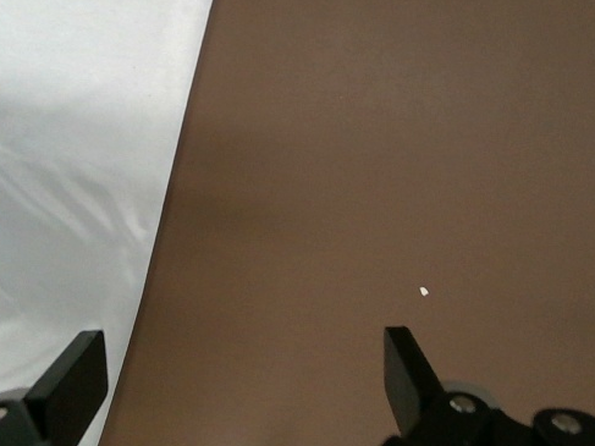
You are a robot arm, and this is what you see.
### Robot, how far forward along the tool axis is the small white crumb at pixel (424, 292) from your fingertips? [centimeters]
The small white crumb at pixel (424, 292) is 34.7 centimeters ahead.

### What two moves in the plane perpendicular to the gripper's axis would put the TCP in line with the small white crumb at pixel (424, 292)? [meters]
In gripper coordinates, pointing the fingers straight at the small white crumb at pixel (424, 292) calls for a shift of 0.177 meters to the right and 0.125 meters down.

